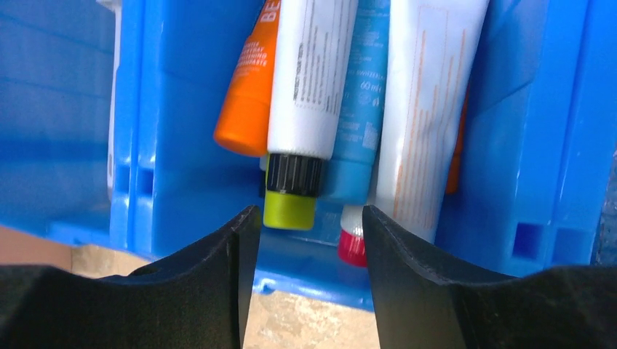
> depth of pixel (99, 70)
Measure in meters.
It's roughly 0.254 m from the lens.
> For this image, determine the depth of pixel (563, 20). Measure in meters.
About 0.087 m.
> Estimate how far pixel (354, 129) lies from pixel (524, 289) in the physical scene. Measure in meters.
Straight line: 0.128 m.
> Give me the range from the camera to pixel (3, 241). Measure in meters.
It's roughly 0.252 m from the lens.
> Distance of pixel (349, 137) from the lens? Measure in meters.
Around 0.161 m.
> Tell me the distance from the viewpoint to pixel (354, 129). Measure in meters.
Looks like 0.161 m.
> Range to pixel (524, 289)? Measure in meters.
Somewhere near 0.040 m.
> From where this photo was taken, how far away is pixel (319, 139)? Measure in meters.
Maybe 0.146 m.
